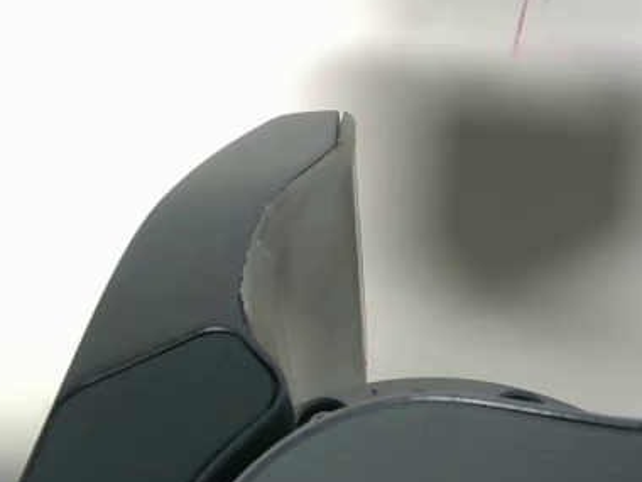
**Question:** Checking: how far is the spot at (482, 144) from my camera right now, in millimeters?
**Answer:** 243 mm

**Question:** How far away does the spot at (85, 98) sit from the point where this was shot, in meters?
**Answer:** 0.248 m

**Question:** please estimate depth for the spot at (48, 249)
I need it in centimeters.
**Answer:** 28.4 cm

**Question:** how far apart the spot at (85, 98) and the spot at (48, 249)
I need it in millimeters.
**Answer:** 72 mm

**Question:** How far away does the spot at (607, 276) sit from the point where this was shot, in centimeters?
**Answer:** 26.8 cm

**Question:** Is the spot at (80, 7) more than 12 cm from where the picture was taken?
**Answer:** Yes

